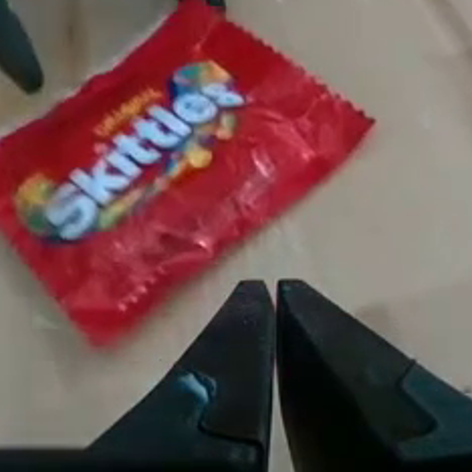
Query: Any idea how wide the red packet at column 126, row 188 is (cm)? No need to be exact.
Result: Best guess: 8 centimetres.
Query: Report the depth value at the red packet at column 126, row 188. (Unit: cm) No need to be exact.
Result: 16 centimetres or so.
